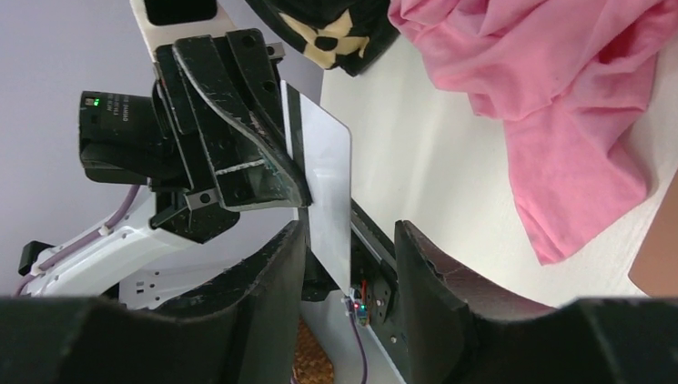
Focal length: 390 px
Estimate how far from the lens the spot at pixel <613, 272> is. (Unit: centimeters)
I'd estimate 27.3 centimeters.
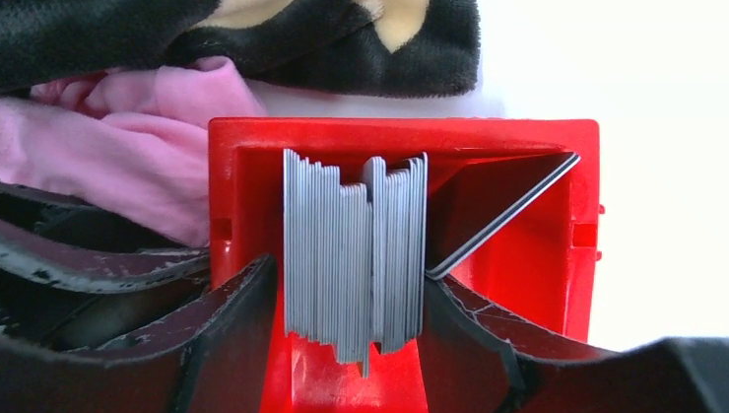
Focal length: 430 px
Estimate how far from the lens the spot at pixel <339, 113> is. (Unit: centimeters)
I'd estimate 20.8 centimeters.
